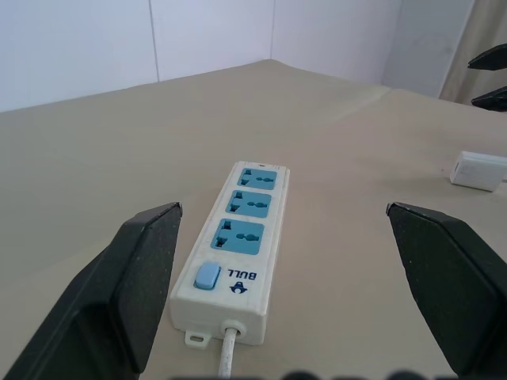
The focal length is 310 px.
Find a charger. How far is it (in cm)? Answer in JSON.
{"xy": [478, 170], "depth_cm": 33.8}
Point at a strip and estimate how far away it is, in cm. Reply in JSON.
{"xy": [235, 252], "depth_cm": 19.6}
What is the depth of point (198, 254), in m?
0.194
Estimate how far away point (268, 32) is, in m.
0.863
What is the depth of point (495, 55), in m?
0.337
